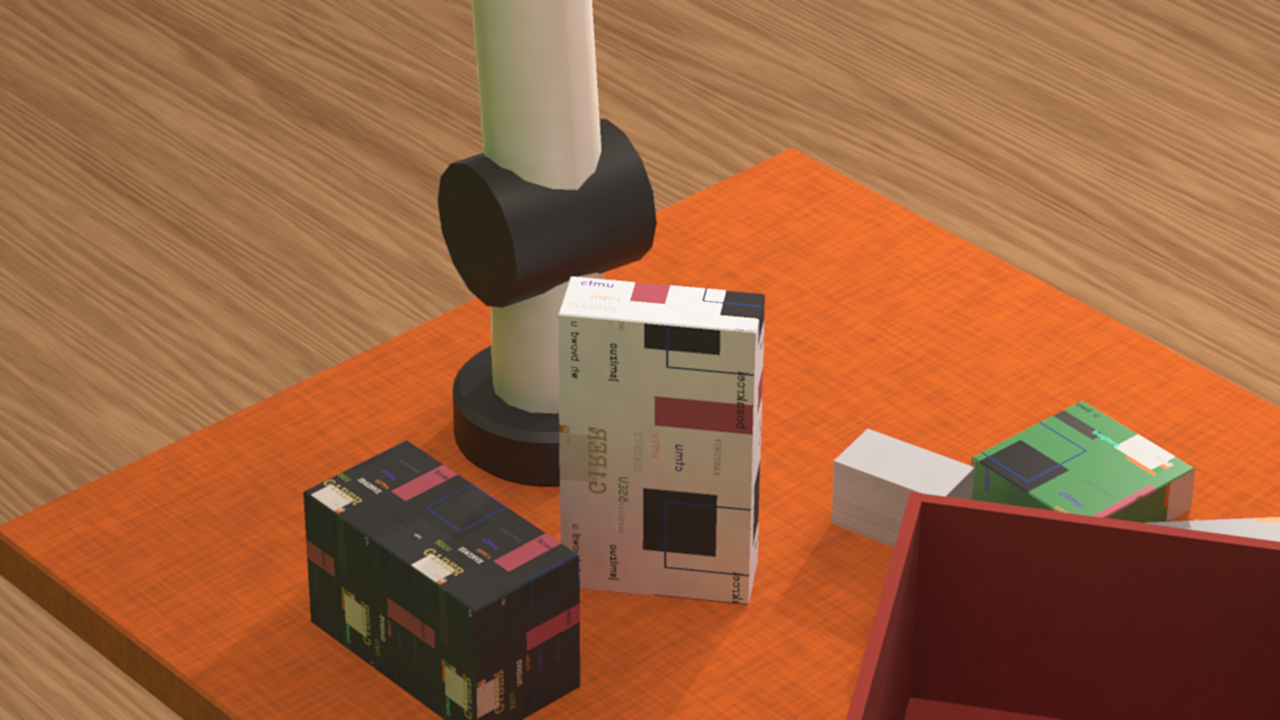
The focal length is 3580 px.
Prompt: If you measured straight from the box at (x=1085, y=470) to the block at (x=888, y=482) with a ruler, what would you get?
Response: My estimate is 0.11 m.

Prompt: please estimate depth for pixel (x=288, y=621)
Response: Depth: 1.78 m.

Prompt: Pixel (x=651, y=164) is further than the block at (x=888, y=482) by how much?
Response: 2.07 m behind.

